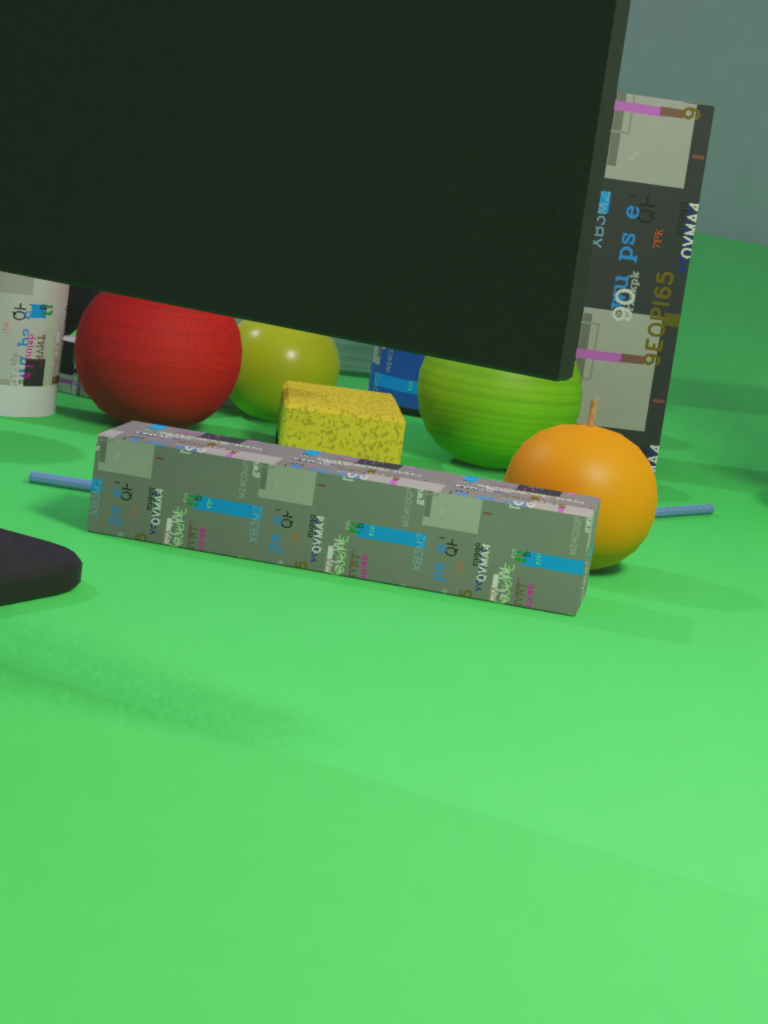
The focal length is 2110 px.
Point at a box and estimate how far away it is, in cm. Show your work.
Location: (344, 516)
Endpoints: (93, 475), (591, 558)
Size in the image = sqrt((591 - 93)^2 + (558 - 475)^2) = 505 px
Actual size ≈ 18.2 cm
Distance = focal length * actual size / size in the image = 2110 * 18.2 / 505 = 76.0 cm
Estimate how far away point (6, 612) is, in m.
0.640
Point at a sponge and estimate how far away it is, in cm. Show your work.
Location: (341, 421)
Endpoints: (279, 412), (404, 430)
Size in the image = sqrt((404 - 279)^2 + (430 - 412)^2) = 126 px
Actual size ≈ 5.8 cm
Distance = focal length * actual size / size in the image = 2110 * 5.8 / 126 = 97.1 cm
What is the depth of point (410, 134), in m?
0.521
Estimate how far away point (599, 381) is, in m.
1.097
